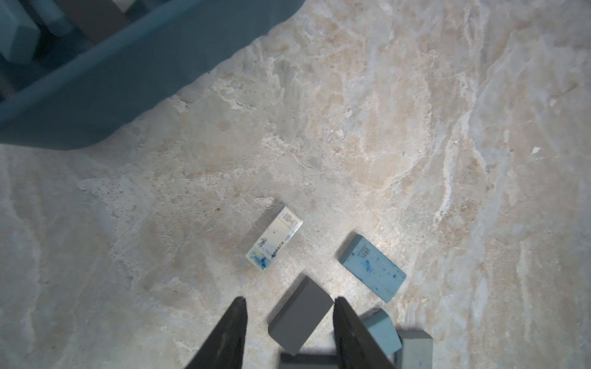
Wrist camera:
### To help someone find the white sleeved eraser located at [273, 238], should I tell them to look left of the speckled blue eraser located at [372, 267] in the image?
yes

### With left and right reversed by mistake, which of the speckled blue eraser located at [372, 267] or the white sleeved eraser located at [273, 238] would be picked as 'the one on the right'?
the white sleeved eraser

